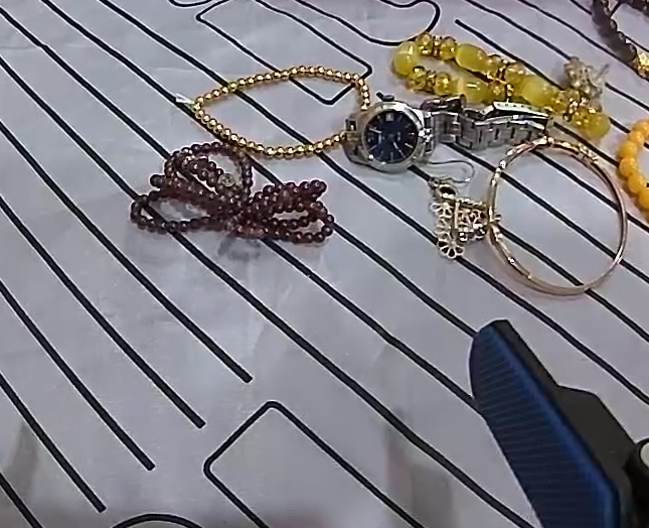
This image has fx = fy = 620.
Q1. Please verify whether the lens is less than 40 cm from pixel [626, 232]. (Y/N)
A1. Y

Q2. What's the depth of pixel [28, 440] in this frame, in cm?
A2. Pixel [28, 440] lies at roughly 16.1 cm from the camera.

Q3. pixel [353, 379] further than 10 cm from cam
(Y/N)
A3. Y

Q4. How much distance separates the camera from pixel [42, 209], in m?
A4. In this image, the depth of pixel [42, 209] is roughly 0.198 m.

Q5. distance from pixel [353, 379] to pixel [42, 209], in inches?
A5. The segment joining pixel [353, 379] and pixel [42, 209] has a length of 4.7 in.

